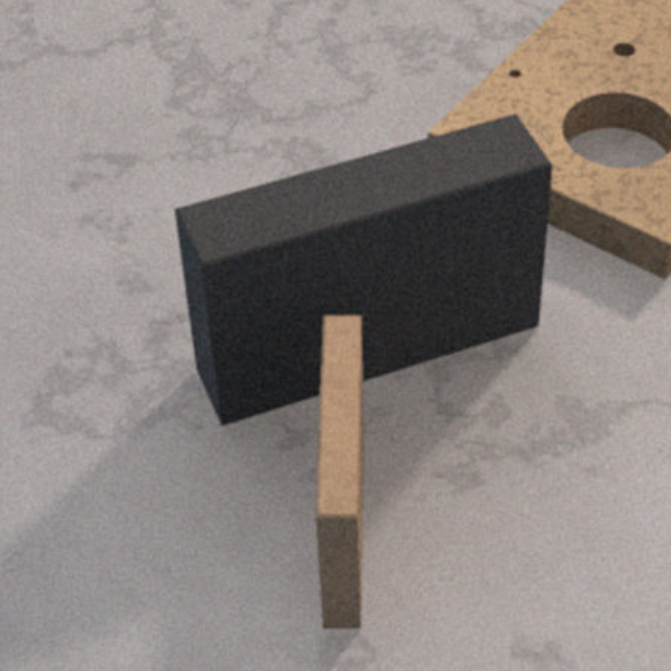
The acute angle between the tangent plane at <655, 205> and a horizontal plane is 0°.
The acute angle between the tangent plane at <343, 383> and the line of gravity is 90°.
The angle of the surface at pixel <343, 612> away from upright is 0°.
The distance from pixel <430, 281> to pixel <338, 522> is 0.108 m.
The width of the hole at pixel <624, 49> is 0.009 m.
